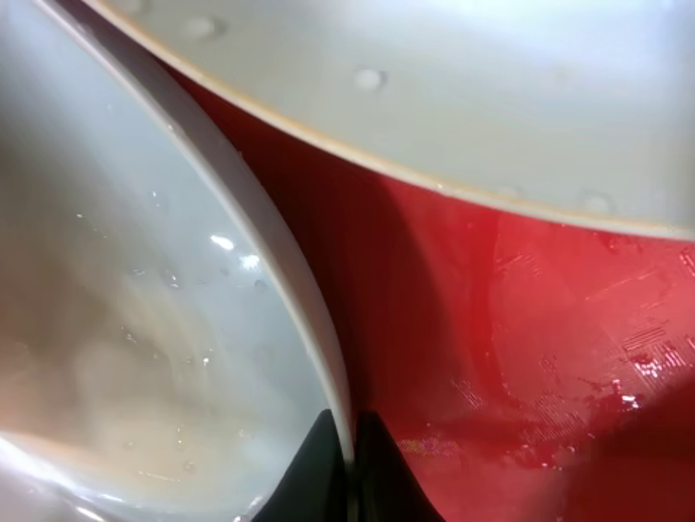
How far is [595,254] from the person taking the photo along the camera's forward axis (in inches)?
2.67

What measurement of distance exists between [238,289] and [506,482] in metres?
0.068

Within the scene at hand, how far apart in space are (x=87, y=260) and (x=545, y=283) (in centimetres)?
8.6

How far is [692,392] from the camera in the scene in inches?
2.92

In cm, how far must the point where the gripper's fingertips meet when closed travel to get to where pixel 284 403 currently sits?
1.4

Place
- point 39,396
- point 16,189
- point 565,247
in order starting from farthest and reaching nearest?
point 39,396 > point 16,189 > point 565,247

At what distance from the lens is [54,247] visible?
3.74 inches

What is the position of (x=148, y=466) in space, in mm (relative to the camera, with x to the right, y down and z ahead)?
(-54, 56, 127)

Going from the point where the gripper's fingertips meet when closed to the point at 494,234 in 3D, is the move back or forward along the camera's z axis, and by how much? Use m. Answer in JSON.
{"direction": "back", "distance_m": 0.024}

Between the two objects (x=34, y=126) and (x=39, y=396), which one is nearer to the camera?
(x=34, y=126)

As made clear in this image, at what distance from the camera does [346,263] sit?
0.081 m

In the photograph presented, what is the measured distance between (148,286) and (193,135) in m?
0.036

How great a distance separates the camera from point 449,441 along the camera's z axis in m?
0.096

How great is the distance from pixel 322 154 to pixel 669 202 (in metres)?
0.046

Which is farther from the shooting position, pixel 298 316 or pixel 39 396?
pixel 39 396

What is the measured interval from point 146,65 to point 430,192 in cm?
4.6

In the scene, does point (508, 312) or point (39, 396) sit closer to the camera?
point (508, 312)

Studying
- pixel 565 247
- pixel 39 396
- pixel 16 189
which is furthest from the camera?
pixel 39 396

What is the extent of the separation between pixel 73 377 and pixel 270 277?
75mm

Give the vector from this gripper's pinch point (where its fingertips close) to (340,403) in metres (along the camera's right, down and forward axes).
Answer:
(-0.001, -0.009, -0.011)

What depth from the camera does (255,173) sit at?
0.248 feet

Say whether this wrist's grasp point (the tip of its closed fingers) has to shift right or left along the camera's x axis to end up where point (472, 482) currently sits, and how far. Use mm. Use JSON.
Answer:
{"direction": "right", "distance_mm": 27}

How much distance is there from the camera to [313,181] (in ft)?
0.246

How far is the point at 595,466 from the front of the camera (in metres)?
0.088

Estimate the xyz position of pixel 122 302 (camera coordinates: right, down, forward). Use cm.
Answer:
(-4.7, 0.9, 9.7)

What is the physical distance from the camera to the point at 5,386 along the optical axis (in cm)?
12.6

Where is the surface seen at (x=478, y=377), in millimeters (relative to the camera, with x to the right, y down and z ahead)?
(24, 21, 85)
